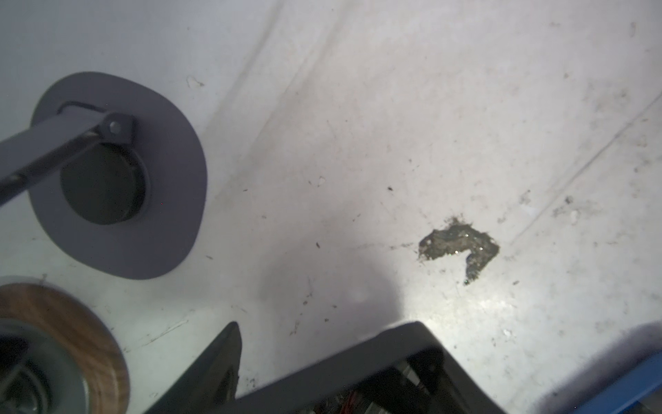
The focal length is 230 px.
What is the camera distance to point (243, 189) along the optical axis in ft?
0.33

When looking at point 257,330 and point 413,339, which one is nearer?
point 413,339

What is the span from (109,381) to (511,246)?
7.69 inches

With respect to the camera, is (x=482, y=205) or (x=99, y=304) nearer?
(x=482, y=205)

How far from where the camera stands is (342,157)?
0.10 meters

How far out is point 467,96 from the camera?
8.9cm

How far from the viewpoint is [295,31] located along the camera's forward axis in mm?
89

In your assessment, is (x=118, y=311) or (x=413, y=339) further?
(x=118, y=311)

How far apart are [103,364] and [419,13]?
0.20 metres

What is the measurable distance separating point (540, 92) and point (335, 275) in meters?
0.10

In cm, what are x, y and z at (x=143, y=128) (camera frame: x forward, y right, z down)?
(9.8, -7.7, -2.9)

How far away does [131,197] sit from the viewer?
99 millimetres

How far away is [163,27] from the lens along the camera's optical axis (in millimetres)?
92

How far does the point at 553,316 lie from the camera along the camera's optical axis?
0.10 metres

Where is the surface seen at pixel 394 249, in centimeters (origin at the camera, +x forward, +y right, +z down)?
(10.0, 3.0, 1.9)

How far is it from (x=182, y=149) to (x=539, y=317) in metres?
0.17

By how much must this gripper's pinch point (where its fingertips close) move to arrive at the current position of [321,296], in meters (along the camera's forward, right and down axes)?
(0.012, -0.001, -0.011)

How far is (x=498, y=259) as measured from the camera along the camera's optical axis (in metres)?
0.10

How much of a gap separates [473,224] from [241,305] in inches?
4.26

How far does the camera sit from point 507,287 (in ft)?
0.33

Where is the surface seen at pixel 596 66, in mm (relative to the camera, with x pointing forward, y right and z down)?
(85, 99, -47)

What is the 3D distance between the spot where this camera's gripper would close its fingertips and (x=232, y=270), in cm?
4.9

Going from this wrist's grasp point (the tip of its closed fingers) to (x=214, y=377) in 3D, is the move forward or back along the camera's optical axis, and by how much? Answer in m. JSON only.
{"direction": "back", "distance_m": 0.023}

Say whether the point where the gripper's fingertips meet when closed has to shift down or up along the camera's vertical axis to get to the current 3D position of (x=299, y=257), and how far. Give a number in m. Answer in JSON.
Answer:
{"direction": "up", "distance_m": 0.028}

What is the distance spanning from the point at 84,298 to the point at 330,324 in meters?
0.12
